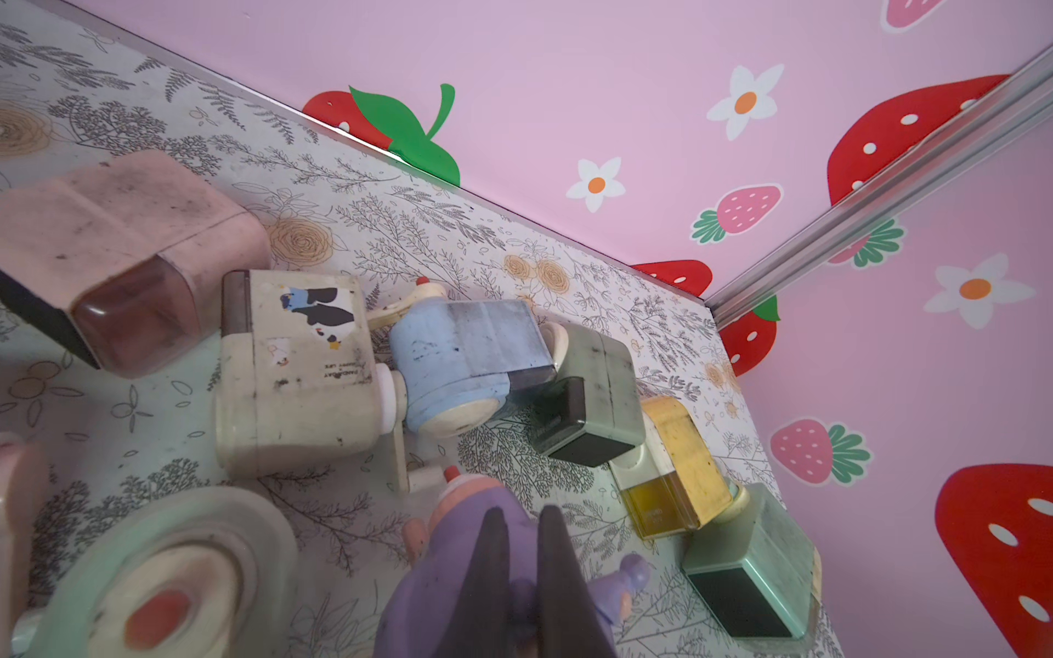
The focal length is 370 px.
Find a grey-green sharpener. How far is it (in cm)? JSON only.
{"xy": [751, 560], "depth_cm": 23.3}
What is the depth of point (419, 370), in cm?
19.7
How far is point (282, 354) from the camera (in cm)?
16.3
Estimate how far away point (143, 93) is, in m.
0.250
